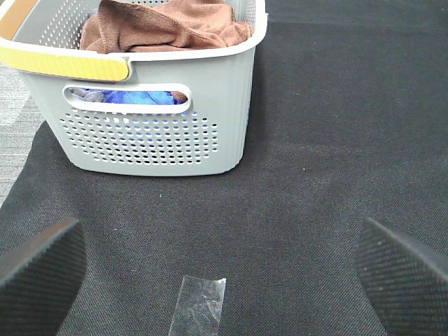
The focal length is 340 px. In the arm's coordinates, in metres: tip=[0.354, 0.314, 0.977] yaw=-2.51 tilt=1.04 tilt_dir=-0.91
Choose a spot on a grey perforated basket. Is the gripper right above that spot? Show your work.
Grey perforated basket: at (155, 140)
Spot straight below the gripper: below the picture
Gap right in the picture ≈ -0.077 m
Gap up in the picture ≈ 0.196 m
Picture right, in the arm's axes = (cos(yaw), sin(yaw)) = (cos(-2.51), sin(-2.51)) = (-0.807, -0.590)
Picture up, in the arm's axes = (-sin(yaw), cos(yaw)) = (0.590, -0.807)
Move = gap right * picture right + gap up * picture up = -0.077 * (-0.807, -0.590) + 0.196 * (0.590, -0.807) = (0.178, -0.113) m
New position = tip + move = (0.354, 0.314) + (0.178, -0.113) = (0.532, 0.201) m
Distance to move = sqrt(0.178^2 + (-0.113)^2) = 0.211 m
Lined up (within 0.02 m)? 0.211 >= 0.02, so no
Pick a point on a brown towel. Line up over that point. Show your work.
Brown towel: at (164, 26)
Spot straight below the gripper: below the picture
Gap right in the picture ≈ -0.082 m
Gap up in the picture ≈ 0.381 m
Picture right, in the arm's axes = (cos(yaw), sin(yaw)) = (cos(-2.51), sin(-2.51)) = (-0.807, -0.590)
Picture up, in the arm's axes = (-sin(yaw), cos(yaw)) = (0.590, -0.807)
Move = gap right * picture right + gap up * picture up = -0.082 * (-0.807, -0.590) + 0.381 * (0.590, -0.807) = (0.291, -0.259) m
New position = tip + move = (0.354, 0.314) + (0.291, -0.259) = (0.645, 0.055) m
Distance to move = sqrt(0.291^2 + (-0.259)^2) = 0.390 m
Lined up before the move (within 0.02 m)? 0.390 >= 0.02, so no
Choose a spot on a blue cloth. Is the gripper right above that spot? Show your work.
Blue cloth: at (136, 98)
Spot straight below the gripper: below the picture
Gap right in the picture ≈ -0.095 m
Gap up in the picture ≈ 0.227 m
Picture right, in the arm's axes = (cos(yaw), sin(yaw)) = (cos(-2.51), sin(-2.51)) = (-0.807, -0.590)
Picture up, in the arm's axes = (-sin(yaw), cos(yaw)) = (0.590, -0.807)
Move = gap right * picture right + gap up * picture up = -0.095 * (-0.807, -0.590) + 0.227 * (0.590, -0.807) = (0.211, -0.127) m
New position = tip + move = (0.354, 0.314) + (0.211, -0.127) = (0.565, 0.187) m
Distance to move = sqrt(0.211^2 + (-0.127)^2) = 0.246 m
Lined up (within 0.02 m)? 0.246 >= 0.02, so no
